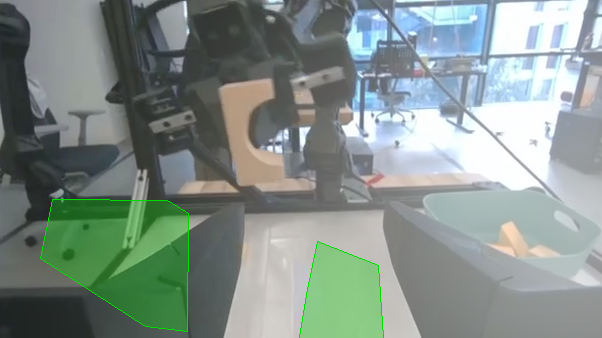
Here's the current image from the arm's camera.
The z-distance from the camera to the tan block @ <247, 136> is two hundred eight millimetres.
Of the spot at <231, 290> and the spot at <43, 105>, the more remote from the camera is the spot at <43, 105>.
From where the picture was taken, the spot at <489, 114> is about four thousand three hundred forty-seven millimetres away.
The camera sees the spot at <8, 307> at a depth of thirty-two millimetres.
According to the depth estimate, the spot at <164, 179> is six hundred sixty-one millimetres from the camera.
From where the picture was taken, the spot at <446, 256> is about seventy-six millimetres away.
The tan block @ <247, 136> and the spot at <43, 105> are two thousand five hundred forty-one millimetres apart.
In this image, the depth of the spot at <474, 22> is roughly four thousand two hundred twenty-one millimetres.
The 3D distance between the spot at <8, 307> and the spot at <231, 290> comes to fifty-nine millimetres.
